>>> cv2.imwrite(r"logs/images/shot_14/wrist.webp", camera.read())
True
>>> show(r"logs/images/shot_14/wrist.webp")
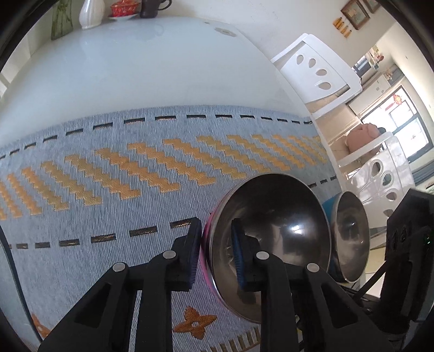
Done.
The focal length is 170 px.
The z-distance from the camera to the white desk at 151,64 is 9 in.
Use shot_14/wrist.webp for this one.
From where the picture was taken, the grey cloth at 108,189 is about 5 in away.
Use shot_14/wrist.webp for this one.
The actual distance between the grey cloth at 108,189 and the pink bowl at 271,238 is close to 7 in.
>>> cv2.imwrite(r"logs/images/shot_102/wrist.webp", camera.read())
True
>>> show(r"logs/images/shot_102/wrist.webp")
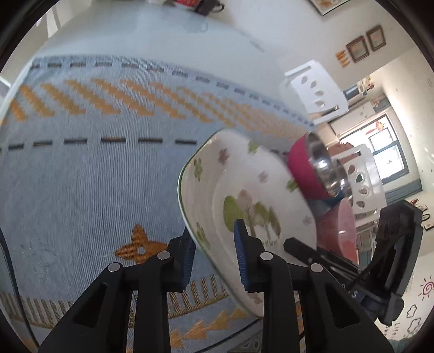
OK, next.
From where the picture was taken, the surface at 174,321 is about 4 in away.
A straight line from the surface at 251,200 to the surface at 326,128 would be 198 in long.
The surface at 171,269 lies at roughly 3 in from the camera.
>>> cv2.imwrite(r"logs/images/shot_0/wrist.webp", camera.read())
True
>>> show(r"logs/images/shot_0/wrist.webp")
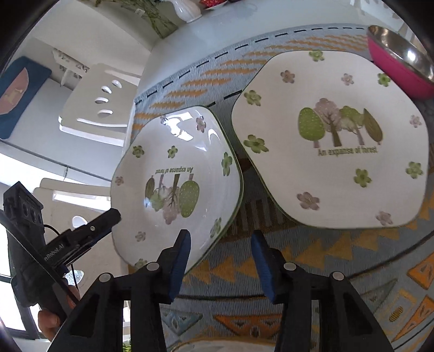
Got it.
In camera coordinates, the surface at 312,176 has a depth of 5 in.
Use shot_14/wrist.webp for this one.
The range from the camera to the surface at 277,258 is 3 in.
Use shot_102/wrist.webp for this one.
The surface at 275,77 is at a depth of 18 in.
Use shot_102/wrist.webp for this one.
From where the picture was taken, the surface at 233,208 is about 6 in away.
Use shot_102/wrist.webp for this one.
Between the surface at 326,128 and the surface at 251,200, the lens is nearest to the surface at 251,200.
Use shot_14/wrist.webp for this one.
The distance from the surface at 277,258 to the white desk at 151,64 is 12 in.
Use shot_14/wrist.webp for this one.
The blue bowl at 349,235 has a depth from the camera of 7 in.
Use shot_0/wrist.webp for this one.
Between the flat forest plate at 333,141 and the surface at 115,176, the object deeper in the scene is the surface at 115,176.
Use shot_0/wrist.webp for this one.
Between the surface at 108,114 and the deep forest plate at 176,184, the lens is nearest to the deep forest plate at 176,184.
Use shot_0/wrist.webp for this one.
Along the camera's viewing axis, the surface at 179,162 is 7 in out.
